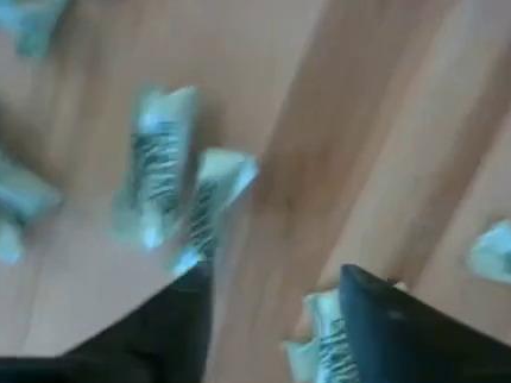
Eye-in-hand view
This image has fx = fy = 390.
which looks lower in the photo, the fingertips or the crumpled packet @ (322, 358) the crumpled packet @ (322, 358)
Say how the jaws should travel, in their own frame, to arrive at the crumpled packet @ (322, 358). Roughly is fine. 2 centimeters to the right, 6 centimeters down and 4 centimeters forward
